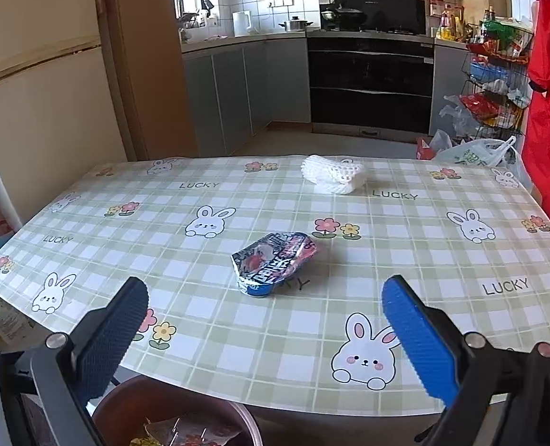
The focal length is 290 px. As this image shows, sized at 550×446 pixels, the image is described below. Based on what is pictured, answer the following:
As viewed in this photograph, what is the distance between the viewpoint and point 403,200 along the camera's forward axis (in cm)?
52.3

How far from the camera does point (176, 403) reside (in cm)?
42.6

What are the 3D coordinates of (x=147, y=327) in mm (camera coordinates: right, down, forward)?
(-161, 137, 335)

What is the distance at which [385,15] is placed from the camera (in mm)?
1781

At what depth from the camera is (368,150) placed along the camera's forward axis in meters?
1.881

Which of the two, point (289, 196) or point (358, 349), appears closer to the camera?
point (358, 349)

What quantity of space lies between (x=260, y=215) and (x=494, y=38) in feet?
4.805

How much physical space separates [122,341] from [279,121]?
234.5 centimetres

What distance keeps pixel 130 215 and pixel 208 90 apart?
3.586 feet

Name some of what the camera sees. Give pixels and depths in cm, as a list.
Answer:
- white foam netting [333,175]: 54.3 cm
- crinkly foil snack wrapper [274,258]: 39.8 cm
- glossy checked tablecloth [218,322]: 34.2 cm

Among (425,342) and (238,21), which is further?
(238,21)

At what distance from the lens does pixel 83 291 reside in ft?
1.255

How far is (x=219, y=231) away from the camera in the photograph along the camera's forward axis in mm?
491

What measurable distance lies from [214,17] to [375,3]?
1.428 m

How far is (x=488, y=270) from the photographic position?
0.355 metres

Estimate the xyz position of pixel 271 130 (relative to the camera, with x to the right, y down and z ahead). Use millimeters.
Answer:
(-26, -733, 2256)

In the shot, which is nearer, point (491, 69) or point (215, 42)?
point (491, 69)

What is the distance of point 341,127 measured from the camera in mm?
2106
